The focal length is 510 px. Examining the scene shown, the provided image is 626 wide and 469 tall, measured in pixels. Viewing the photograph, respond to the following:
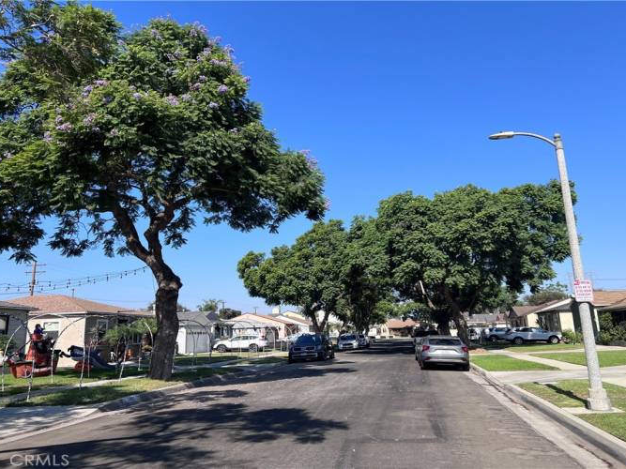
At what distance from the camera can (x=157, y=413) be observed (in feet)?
36.9

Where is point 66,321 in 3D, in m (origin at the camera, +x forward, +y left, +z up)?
(31.28, 14.82, -5.23)

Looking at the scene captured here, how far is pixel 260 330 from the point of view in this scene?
195ft

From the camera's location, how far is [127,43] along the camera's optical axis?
1715 centimetres

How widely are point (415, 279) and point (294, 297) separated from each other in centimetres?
1241

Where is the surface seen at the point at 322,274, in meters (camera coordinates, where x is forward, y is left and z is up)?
(43.78, -0.83, -3.43)

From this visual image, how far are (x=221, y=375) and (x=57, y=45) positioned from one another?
49.8 feet

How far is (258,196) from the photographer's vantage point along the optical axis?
18.7 meters

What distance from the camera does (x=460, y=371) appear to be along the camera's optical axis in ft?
69.8

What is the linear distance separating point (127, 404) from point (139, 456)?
6.40m

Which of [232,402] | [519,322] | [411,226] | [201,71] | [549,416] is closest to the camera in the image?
[549,416]

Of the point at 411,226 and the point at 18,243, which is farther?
the point at 411,226

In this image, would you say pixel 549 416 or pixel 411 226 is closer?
pixel 549 416

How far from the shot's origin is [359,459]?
6.63 meters

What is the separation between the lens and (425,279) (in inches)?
1306

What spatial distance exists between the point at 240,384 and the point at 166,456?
11.0m

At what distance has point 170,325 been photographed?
59.6 feet

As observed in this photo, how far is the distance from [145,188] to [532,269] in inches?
1102

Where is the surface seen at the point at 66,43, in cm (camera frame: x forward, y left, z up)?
(897, 425, 330)

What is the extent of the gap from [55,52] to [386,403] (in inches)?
384

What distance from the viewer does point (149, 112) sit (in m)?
14.1

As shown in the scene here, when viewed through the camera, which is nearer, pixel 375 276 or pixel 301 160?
pixel 301 160

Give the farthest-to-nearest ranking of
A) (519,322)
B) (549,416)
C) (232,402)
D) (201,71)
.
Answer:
(519,322)
(201,71)
(232,402)
(549,416)
